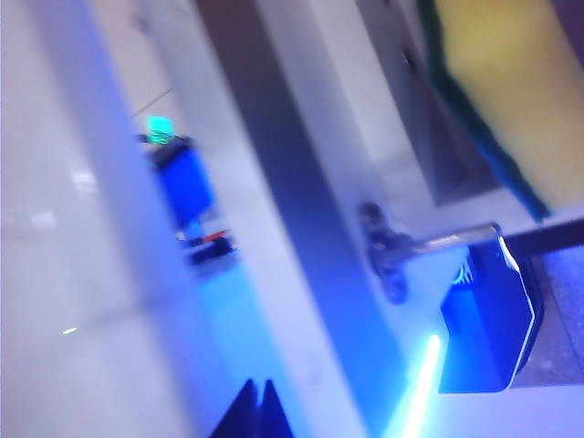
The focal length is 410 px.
From where the picture was taken, the sponge @ (511, 82) is about 11.6 centimetres away.
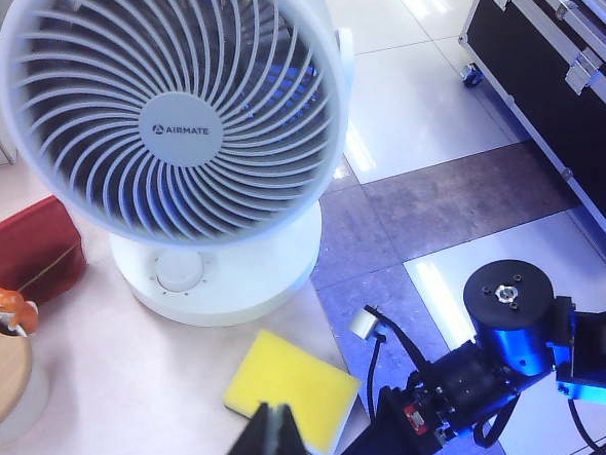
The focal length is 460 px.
From where the picture was taken, the yellow cleaning sponge @ (292, 392) is about 39.4 centimetres away.
